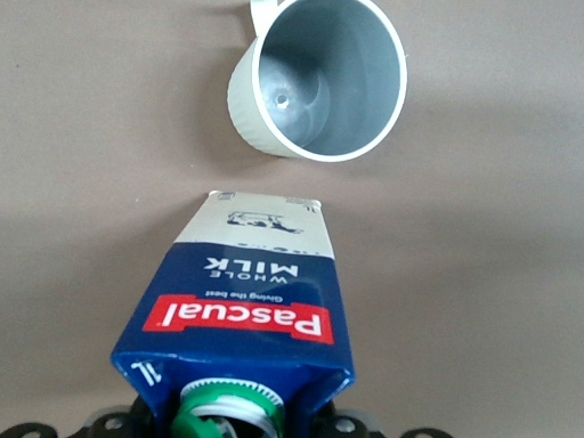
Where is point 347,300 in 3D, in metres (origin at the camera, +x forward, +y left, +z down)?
(0.343, -0.042, 0.063)

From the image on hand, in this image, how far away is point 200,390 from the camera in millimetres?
117

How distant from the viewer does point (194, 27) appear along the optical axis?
0.941ft

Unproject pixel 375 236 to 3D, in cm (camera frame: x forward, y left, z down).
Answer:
(34.3, -6.4, 1.4)

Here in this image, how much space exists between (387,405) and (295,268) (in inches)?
9.92

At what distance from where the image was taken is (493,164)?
365 millimetres

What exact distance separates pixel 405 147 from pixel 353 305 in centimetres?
12.7

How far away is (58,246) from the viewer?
0.279 m

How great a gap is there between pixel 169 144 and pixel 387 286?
0.646 feet

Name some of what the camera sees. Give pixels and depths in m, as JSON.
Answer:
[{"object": "milk", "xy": [241, 311], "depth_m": 0.138}, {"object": "cup", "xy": [315, 78], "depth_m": 0.310}]

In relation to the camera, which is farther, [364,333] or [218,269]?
[364,333]

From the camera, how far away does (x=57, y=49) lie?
26.5cm

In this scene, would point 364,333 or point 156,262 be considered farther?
point 364,333

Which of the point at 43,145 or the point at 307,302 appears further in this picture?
the point at 43,145

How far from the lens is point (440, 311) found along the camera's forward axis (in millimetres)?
370

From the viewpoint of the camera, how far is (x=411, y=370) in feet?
1.212

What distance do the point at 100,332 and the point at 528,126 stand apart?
36.5 centimetres

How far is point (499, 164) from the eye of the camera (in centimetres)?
36.7
